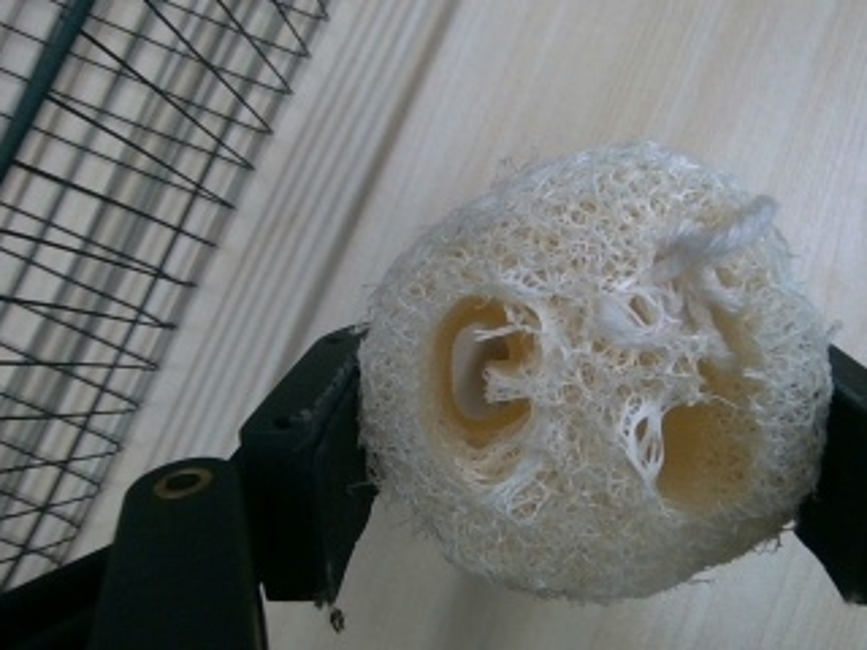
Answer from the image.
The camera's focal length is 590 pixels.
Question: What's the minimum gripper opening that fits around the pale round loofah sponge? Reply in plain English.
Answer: Edge to edge, the pale round loofah sponge spans 2.5in.

